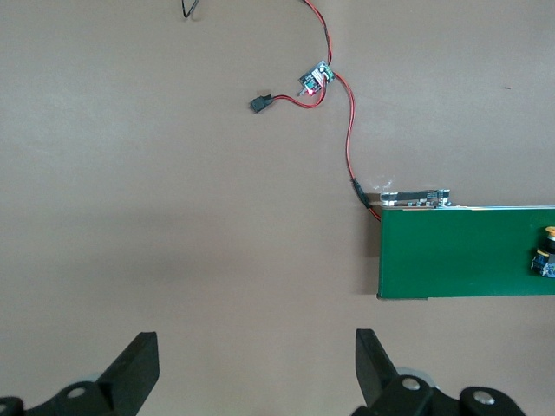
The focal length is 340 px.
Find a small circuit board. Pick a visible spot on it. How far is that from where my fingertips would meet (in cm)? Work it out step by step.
Where the fingertips would meet: at (259, 338), depth ≈ 16.4 cm
Small circuit board: at (321, 74), depth ≈ 54.9 cm
Forward = object depth - fingertip depth = 54.9 - 16.4 = 38.5 cm
Right of the fingertips ≈ 7.8 cm
Down from the fingertips ≈ -28.8 cm
Straight-line distance = √(forward² + right² + down²) = √(38.5² + 7.8² + (-28.8)²) = 48.7 cm
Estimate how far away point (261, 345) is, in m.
0.645
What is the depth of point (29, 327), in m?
0.636
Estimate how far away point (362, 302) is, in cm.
63.0
